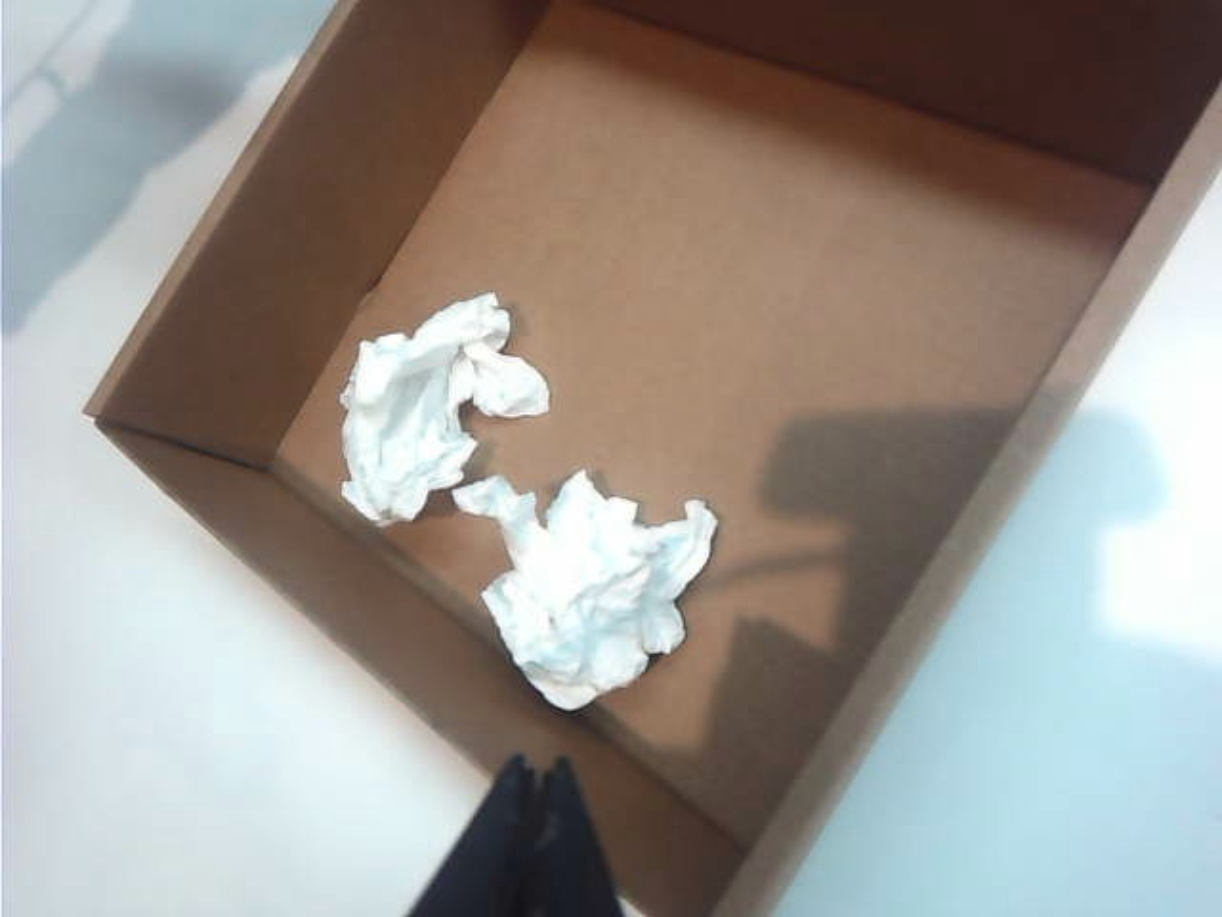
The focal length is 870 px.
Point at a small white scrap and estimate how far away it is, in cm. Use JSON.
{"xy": [583, 610], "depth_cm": 19.4}
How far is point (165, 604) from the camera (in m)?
0.287
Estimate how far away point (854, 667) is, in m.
0.203
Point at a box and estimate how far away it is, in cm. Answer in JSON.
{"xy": [821, 253], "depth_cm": 22.9}
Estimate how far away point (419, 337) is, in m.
0.238
